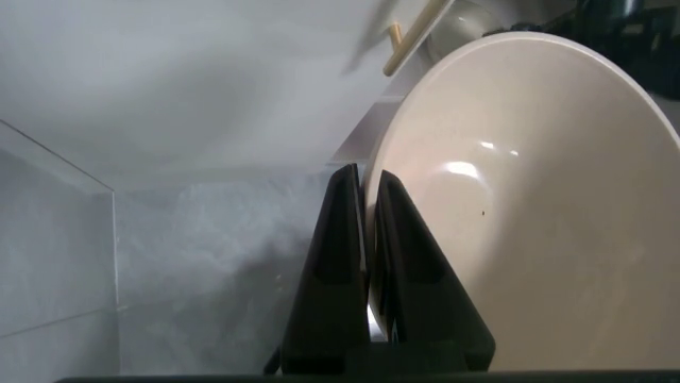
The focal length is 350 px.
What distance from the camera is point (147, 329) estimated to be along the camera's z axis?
71.0 cm

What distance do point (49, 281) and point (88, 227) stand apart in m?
0.138

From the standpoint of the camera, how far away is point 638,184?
5.88 inches

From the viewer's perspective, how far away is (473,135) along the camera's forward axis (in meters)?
0.167

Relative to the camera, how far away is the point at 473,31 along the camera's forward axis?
0.568 meters

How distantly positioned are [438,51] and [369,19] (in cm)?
31.0

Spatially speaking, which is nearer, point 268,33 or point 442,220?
point 442,220

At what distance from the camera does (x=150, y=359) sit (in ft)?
2.324

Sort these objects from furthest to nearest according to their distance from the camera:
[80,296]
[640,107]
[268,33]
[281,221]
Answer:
[281,221], [80,296], [268,33], [640,107]

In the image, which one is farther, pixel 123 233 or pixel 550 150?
pixel 123 233

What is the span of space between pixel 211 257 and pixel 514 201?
0.699m

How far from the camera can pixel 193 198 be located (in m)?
0.751

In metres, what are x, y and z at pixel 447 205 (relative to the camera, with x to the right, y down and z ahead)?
(0.053, 0.005, 0.171)

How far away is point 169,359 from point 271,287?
250mm

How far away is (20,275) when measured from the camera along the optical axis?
1.470ft

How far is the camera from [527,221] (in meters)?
0.176

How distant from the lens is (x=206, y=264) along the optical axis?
0.751 m

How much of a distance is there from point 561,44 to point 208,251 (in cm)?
74.6

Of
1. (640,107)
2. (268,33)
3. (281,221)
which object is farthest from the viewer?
(281,221)

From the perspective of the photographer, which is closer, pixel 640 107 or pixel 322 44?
pixel 640 107

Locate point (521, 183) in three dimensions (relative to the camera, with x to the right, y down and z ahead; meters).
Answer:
(0.092, -0.007, 0.176)

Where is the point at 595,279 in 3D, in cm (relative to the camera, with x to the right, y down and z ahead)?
(11.8, 3.8, 16.0)

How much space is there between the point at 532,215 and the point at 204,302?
2.382 ft
